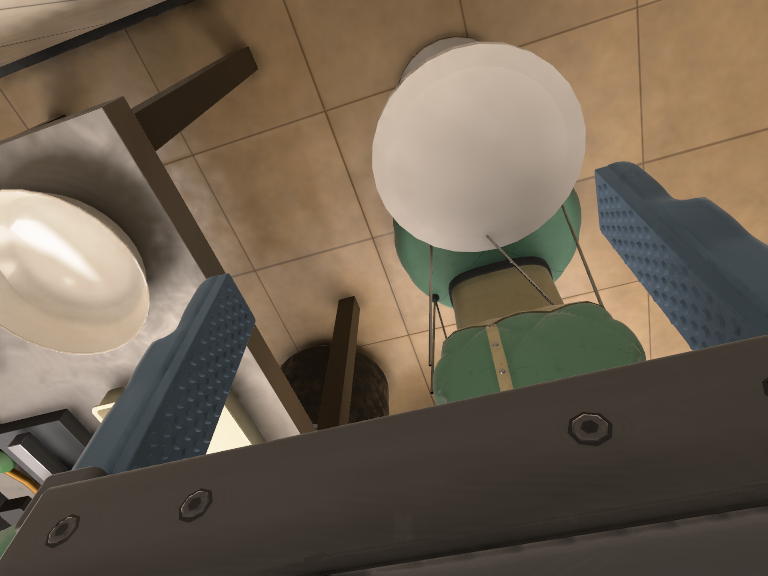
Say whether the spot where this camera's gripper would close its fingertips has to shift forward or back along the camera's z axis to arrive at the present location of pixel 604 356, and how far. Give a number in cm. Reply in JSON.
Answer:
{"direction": "forward", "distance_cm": 57.2}

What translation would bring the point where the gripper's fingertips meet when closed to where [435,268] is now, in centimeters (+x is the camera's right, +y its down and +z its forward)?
(13.9, -4.4, 127.1)

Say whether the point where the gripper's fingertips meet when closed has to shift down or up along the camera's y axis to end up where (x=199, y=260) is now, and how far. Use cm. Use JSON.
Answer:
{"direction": "up", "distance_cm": 3.1}

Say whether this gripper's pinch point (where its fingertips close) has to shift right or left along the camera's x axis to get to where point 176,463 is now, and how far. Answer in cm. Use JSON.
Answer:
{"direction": "left", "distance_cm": 3.8}

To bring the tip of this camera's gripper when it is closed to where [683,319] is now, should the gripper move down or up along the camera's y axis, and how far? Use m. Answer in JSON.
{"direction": "down", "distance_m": 0.017}

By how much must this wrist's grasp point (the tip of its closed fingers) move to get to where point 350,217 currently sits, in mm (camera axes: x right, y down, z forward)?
(-113, -212, 1429)

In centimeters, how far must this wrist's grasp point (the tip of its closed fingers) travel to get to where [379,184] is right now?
87.1

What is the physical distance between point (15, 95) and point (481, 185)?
133.1 centimetres

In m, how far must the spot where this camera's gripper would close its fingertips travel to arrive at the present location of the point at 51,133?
0.686

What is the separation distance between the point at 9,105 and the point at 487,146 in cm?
136.0

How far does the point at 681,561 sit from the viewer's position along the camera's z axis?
43 millimetres

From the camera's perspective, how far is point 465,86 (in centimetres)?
89.1

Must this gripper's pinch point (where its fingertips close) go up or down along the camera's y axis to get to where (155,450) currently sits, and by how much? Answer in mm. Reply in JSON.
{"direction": "down", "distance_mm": 45}

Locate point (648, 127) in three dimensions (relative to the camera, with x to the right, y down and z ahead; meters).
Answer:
(0.745, -0.452, 1.408)

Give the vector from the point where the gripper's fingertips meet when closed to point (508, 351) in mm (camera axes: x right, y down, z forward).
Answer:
(184, 109, 617)

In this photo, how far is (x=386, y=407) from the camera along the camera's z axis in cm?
177.1

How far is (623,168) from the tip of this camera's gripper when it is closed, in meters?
0.062

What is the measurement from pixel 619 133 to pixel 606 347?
0.928 m

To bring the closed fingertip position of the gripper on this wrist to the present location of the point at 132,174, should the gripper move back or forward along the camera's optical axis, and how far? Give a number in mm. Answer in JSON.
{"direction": "forward", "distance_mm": 522}

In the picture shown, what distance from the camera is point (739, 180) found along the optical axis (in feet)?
4.880
